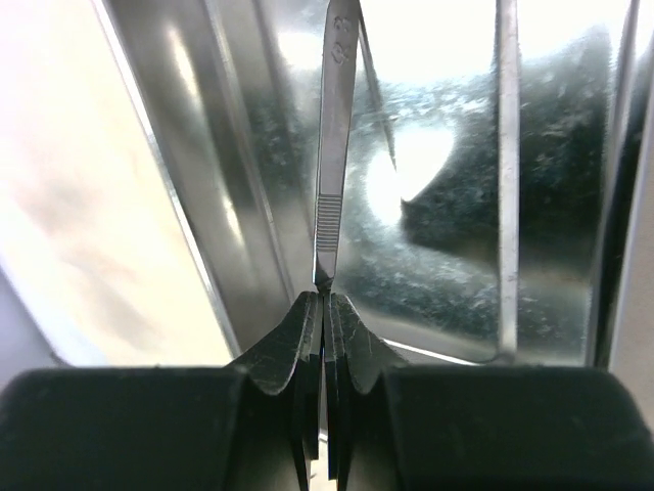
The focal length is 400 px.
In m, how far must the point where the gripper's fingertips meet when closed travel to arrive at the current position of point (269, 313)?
0.08

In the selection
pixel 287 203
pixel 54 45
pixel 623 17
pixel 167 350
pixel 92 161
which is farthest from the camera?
pixel 167 350

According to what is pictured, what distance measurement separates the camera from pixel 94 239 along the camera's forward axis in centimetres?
35.7

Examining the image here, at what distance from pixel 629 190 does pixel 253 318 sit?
0.547 feet

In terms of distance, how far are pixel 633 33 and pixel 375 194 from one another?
9.0 cm

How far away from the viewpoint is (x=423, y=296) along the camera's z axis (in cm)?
17.2

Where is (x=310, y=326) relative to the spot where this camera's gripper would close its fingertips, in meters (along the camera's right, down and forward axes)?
(-0.001, 0.002, -0.047)

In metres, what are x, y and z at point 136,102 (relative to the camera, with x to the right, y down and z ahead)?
(-0.073, -0.055, 0.155)

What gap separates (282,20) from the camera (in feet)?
0.49

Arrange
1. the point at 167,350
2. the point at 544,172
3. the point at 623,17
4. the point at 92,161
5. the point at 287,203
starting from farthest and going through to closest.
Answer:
1. the point at 167,350
2. the point at 92,161
3. the point at 287,203
4. the point at 544,172
5. the point at 623,17

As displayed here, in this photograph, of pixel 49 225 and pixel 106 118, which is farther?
pixel 49 225

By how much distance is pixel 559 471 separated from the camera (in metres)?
0.03

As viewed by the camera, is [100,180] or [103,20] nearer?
[103,20]

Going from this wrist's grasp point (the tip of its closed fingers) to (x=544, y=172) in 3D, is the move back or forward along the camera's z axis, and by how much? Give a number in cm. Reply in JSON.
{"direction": "back", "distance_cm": 2.7}

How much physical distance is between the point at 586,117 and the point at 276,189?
128 mm

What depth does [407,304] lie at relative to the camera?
0.589 feet

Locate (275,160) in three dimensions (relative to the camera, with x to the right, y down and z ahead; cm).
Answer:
(-2.3, -3.9, 18.5)

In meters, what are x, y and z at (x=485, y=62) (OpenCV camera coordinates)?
(0.047, -0.053, 0.117)

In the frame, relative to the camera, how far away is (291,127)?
0.17m

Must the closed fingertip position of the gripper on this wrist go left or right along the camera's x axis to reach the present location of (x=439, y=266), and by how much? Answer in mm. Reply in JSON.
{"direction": "right", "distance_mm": 49}

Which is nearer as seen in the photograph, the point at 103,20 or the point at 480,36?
the point at 480,36

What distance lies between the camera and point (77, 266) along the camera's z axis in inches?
16.62

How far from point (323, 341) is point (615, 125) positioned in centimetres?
9.7

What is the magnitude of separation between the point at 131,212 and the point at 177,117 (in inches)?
5.83

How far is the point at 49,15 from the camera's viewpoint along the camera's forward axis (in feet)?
0.76

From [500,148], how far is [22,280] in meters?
0.73

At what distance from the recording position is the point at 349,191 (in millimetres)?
168
